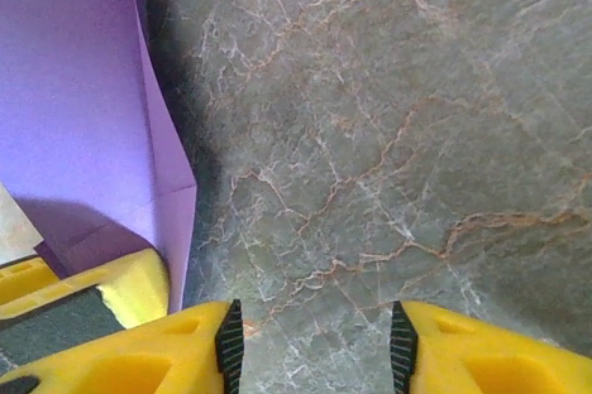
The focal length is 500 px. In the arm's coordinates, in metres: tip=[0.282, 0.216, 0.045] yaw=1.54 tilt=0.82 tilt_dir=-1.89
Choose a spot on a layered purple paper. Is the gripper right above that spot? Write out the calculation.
Layered purple paper: pixel (25, 42)
Where the gripper would land: (408, 272)
Gap right in the image: about -0.134 m
Gap up in the image: about 0.049 m
Image right, in the arm's axes = (cos(yaw), sin(yaw)) = (cos(1.54), sin(1.54)) = (0.031, 1.000)
Image up, in the arm's axes = (-sin(yaw), cos(yaw)) = (-1.000, 0.031)
Move = gap right * image right + gap up * image up = -0.134 * (0.031, 1.000) + 0.049 * (-1.000, 0.031) = (-0.053, -0.132) m
Target = tip + move = (0.282, 0.216) + (-0.053, -0.132) = (0.229, 0.084) m
Length of the move = sqrt((-0.053)^2 + (-0.132)^2) = 0.142 m
Lined up (within 0.02 m)? 0.142 >= 0.02, so no
